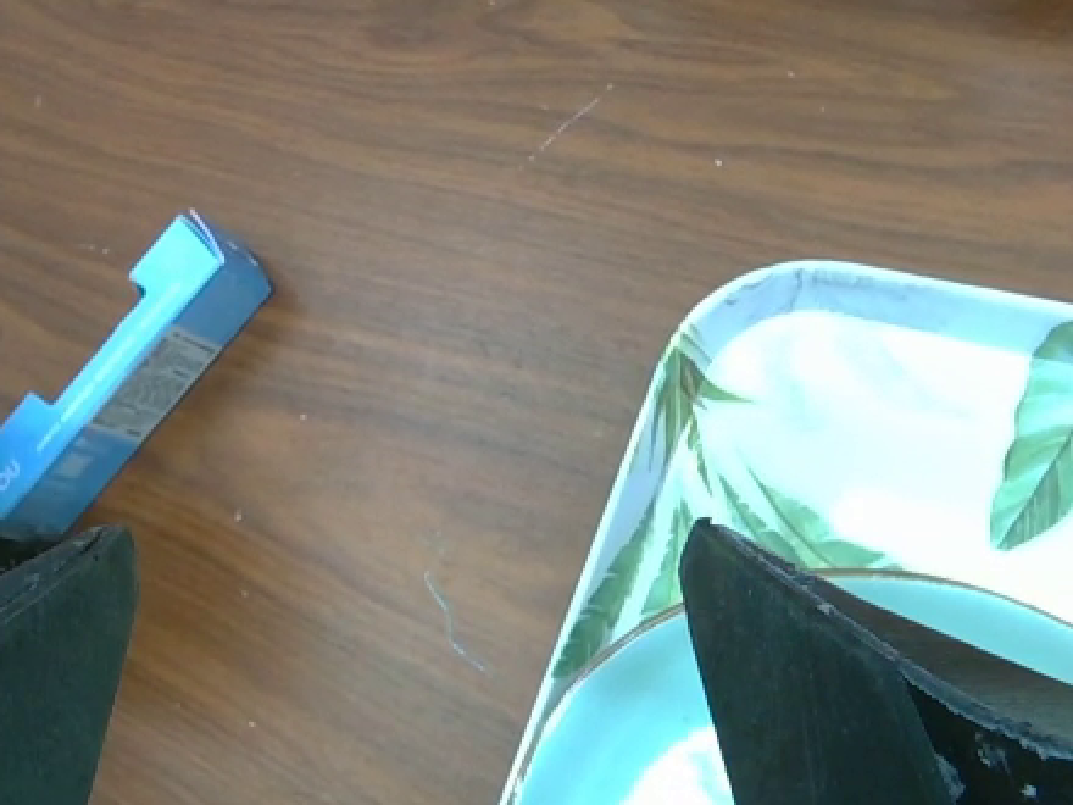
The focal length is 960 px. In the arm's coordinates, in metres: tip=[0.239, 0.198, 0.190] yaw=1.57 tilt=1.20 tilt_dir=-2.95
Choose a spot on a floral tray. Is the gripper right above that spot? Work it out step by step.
Floral tray: at (859, 415)
Going straight down, the gripper lands at: (630, 617)
Gap right in the picture ≈ 0.067 m
Gap up in the picture ≈ 0.059 m
Picture right, in the arm's axes = (cos(yaw), sin(yaw)) = (cos(1.57), sin(1.57)) = (0.001, 1.000)
Picture up, in the arm's axes = (-sin(yaw), cos(yaw)) = (-1.000, 0.001)
Move = gap right · picture right + gap up · picture up = 0.067 · (0.001, 1.000) + 0.059 · (-1.000, 0.001) = (-0.059, 0.067) m
Goal = tip + move = (0.239, 0.198) + (-0.059, 0.067) = (0.180, 0.265) m
Distance to move = √((-0.059)² + 0.067²) = 0.089 m
Lined up (within 0.02 m)? 0.089 ≥ 0.02, so no
